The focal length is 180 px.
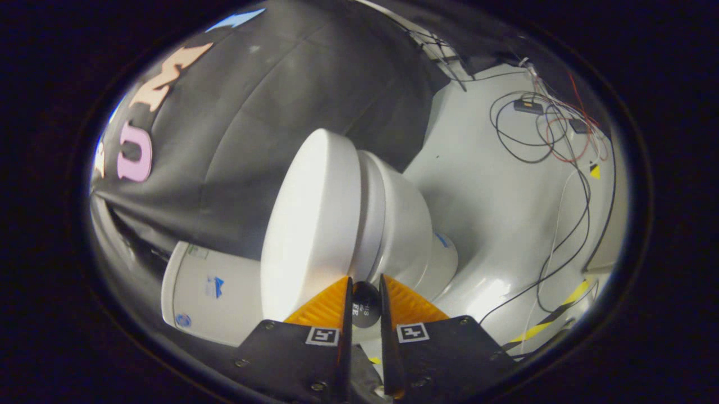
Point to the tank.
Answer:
(210,292)

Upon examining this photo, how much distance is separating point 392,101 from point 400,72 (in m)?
0.153

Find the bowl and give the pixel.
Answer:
(408, 230)

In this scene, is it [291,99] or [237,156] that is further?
[237,156]

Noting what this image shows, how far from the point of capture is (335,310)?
0.093 meters

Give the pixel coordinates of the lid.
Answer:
[312, 225]

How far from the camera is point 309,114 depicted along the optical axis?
502 mm

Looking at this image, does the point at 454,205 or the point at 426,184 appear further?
the point at 426,184

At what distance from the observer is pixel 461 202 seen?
450 millimetres

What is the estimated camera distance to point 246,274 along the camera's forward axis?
40.3 cm

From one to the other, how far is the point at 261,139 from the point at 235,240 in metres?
0.537

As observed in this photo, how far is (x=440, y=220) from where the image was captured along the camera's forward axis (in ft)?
1.594

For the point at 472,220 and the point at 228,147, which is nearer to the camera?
the point at 472,220

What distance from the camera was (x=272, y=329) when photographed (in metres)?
0.061

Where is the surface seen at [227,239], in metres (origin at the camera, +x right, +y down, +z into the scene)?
(-0.635, 0.163, 0.673)

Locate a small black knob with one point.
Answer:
(365, 306)

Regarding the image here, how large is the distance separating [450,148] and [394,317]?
2.030 ft

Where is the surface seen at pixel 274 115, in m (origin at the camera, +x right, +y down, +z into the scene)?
(-0.286, -0.342, 0.465)

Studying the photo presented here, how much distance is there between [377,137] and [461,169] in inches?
12.71

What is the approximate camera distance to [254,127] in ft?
1.519

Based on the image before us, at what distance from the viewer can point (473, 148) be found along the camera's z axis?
0.464 m
